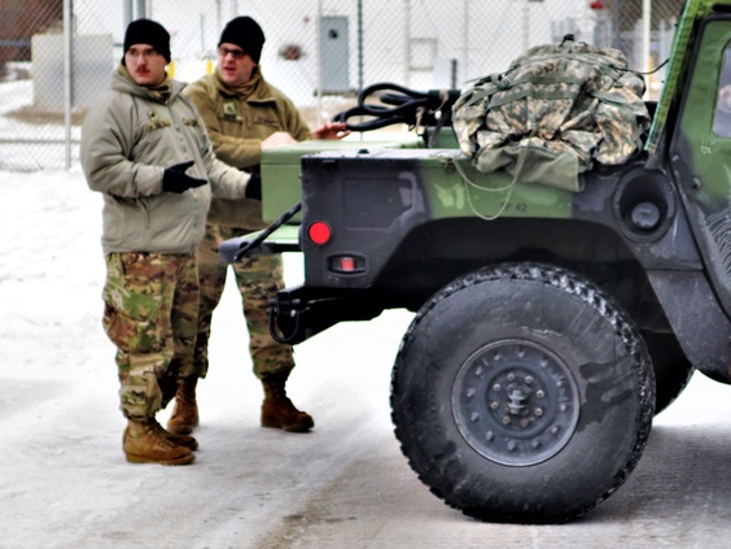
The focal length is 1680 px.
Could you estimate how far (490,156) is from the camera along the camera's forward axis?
568cm

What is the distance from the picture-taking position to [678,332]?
5.72 m

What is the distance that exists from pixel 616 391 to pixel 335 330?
464cm

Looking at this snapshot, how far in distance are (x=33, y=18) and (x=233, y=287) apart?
49.1ft

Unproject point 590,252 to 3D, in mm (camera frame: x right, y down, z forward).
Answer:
(809, -79, 6030)

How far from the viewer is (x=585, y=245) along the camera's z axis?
237 inches

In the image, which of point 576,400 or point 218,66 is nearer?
point 576,400

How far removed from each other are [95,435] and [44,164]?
13793 millimetres

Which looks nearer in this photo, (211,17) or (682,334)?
(682,334)

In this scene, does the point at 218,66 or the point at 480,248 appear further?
the point at 218,66

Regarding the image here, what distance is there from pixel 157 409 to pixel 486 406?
1.56 meters

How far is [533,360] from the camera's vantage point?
5667 millimetres

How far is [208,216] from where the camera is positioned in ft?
23.9

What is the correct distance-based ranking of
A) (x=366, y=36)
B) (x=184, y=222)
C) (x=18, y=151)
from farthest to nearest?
(x=366, y=36), (x=18, y=151), (x=184, y=222)

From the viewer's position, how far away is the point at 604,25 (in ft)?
78.6

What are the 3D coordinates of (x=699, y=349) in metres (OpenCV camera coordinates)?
(1.14, 0.26, 5.72)

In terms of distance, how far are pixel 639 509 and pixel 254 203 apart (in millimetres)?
2303

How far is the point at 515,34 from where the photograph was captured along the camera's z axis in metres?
25.5

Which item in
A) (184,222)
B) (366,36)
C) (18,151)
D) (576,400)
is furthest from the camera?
(366,36)

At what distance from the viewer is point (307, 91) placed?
26619 mm

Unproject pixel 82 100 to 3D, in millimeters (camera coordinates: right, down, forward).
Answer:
(-3102, -1906, 18672)

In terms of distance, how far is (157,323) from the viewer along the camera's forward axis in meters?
6.60

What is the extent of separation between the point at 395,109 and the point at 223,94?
800mm
